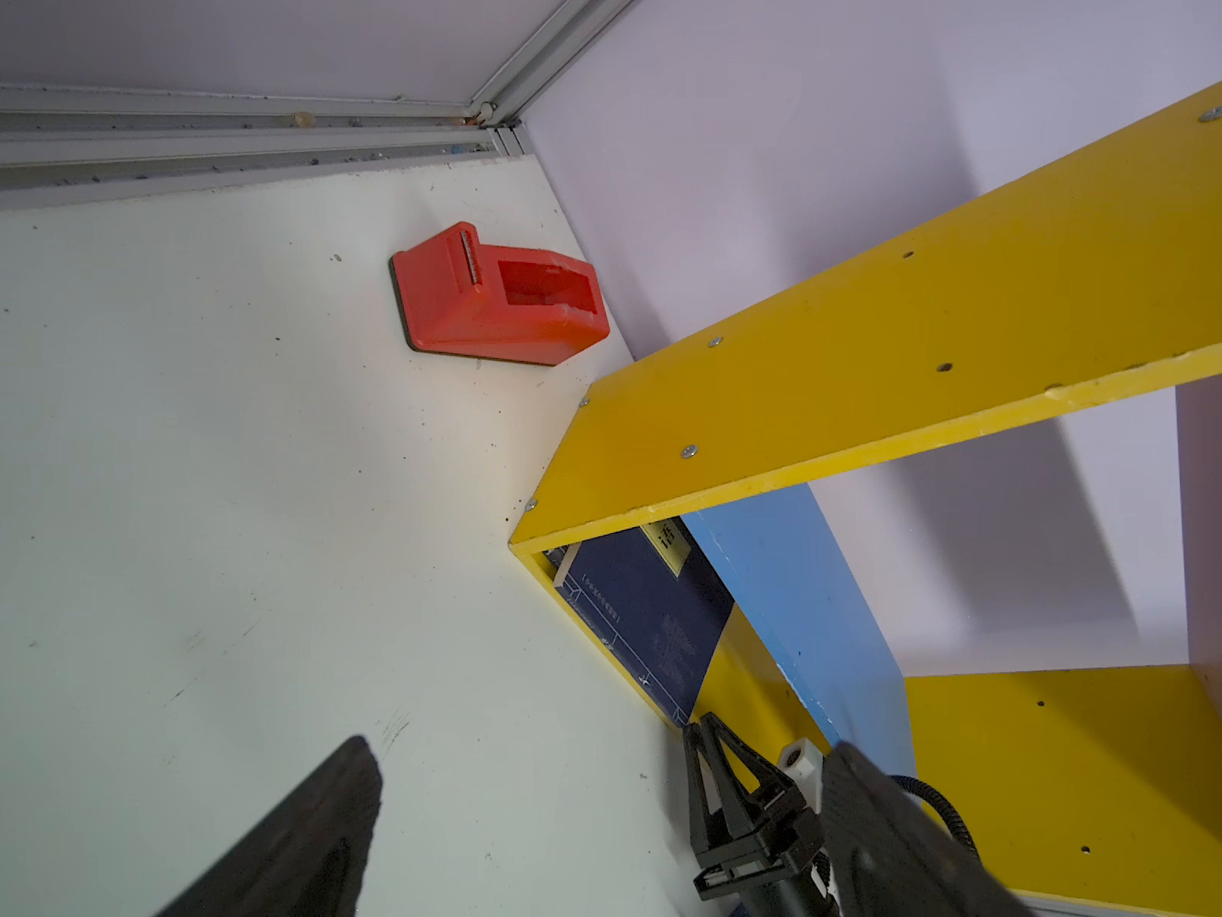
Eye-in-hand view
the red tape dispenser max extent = 158mm
